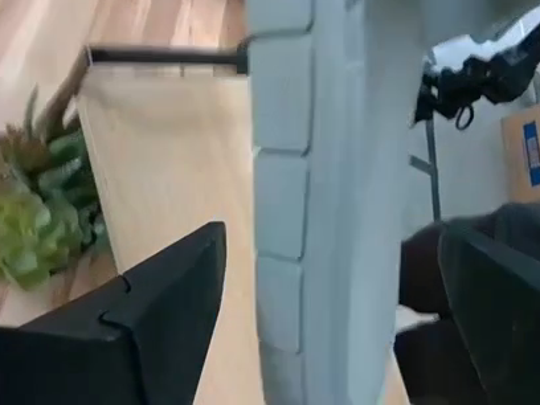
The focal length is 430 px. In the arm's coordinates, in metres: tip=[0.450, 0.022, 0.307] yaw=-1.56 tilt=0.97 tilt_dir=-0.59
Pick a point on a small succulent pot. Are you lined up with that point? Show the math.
Small succulent pot: at (9, 215)
Going straight down, the gripper lands at: (62, 318)
Error right in the picture ≈ -0.057 m
Error up in the picture ≈ 0.056 m
Picture right, in the arm's axes = (cos(yaw), sin(yaw)) = (cos(-1.56), sin(-1.56)) = (0.011, -1.000)
Picture up, in the arm's axes = (-sin(yaw), cos(yaw)) = (1.000, 0.011)
Move = error right × picture right + error up × picture up = -0.057 × (0.011, -1.000) + 0.056 × (1.000, 0.011) = (0.055, 0.058) m
Goal = tip + move = (0.450, 0.022) + (0.055, 0.058) = (0.505, 0.080) m
Length of the move = √(0.055² + 0.058²) = 0.080 m
Lined up (within 0.02 m)? 0.080 ≥ 0.02, so no
